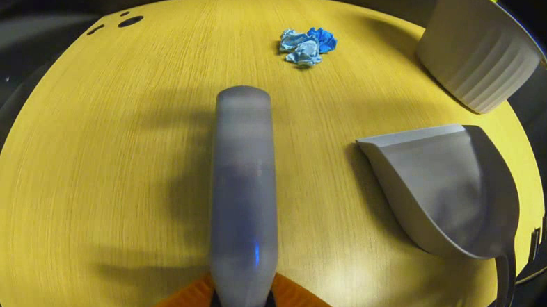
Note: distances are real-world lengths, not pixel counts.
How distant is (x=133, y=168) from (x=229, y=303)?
0.141 metres

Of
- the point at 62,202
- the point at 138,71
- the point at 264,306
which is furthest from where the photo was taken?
the point at 138,71

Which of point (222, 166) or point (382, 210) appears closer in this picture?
point (222, 166)

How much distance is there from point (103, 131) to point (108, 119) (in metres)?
0.016

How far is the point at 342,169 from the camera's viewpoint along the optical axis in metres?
0.183

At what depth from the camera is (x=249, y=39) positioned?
25.5 cm

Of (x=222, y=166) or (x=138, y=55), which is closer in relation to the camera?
(x=222, y=166)

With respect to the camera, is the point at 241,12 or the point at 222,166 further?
the point at 241,12

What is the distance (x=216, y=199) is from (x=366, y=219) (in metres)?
0.126

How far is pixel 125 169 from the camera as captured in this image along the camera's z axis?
156mm

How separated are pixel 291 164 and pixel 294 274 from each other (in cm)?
9.7

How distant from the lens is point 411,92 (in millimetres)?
255

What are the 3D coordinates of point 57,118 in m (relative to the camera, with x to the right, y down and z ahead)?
(-0.255, -0.059, 0.170)

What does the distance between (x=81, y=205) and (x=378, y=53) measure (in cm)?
42.8

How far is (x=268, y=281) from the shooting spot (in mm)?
92

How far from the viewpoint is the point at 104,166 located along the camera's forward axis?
0.505 feet

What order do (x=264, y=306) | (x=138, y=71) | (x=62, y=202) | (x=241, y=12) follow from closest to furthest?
(x=264, y=306) → (x=62, y=202) → (x=138, y=71) → (x=241, y=12)

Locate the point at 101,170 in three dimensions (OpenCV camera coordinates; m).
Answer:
(-0.149, 0.013, 0.152)

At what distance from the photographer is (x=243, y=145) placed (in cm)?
11.6

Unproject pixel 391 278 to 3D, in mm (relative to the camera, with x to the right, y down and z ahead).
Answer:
(106, 115, 141)

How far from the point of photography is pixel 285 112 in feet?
0.668

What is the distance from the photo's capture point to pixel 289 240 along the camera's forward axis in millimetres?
150

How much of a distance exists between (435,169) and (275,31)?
0.280m
